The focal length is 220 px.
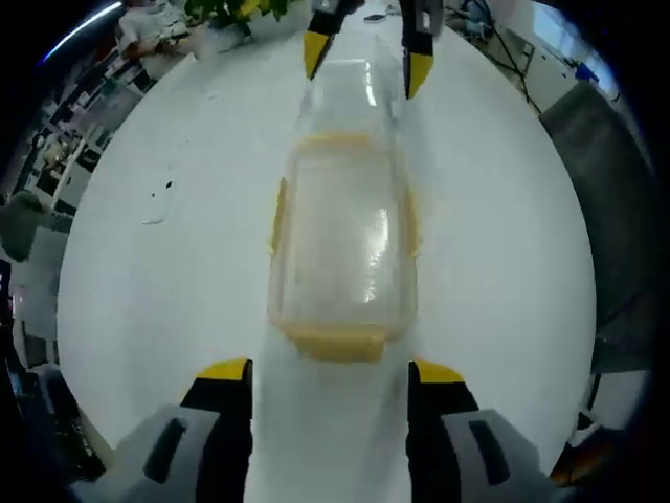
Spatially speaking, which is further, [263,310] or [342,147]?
[342,147]

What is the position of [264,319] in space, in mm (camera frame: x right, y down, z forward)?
(-54, 47, 166)

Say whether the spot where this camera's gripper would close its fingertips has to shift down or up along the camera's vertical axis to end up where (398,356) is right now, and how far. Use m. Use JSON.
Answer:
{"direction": "down", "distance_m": 0.021}

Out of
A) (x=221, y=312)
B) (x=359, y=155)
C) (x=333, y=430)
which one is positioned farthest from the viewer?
(x=359, y=155)

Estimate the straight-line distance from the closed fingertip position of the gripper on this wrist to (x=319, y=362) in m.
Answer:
0.039

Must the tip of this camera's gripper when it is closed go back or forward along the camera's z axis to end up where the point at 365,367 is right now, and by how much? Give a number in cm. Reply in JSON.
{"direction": "forward", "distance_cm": 2.4}

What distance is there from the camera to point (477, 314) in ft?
0.479

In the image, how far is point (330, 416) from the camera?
0.140m

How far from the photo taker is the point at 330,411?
5.58 inches

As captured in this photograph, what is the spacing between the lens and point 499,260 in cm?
15.4

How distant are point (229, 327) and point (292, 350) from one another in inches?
2.31

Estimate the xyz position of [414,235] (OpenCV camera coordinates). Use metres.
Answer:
(0.066, -0.020, 0.169)

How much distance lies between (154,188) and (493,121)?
0.492 metres

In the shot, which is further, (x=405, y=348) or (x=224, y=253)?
(x=224, y=253)

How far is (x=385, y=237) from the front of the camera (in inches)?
6.73

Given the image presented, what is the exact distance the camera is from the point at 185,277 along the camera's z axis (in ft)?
0.608

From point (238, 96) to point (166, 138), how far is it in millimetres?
152

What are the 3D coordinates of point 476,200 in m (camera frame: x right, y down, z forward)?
(0.136, -0.056, 0.170)

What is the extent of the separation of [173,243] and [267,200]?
0.122 meters

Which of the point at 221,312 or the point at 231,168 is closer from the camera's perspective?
the point at 221,312

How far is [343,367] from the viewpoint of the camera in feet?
0.492

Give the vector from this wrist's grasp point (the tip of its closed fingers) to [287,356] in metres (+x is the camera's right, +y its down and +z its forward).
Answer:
(-0.032, 0.024, 0.032)

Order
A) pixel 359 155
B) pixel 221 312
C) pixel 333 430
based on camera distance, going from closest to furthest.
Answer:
pixel 333 430 → pixel 221 312 → pixel 359 155

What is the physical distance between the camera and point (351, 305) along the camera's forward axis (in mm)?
161

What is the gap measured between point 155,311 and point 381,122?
1.072 ft

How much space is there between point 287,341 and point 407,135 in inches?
8.97

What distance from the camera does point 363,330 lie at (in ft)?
0.508
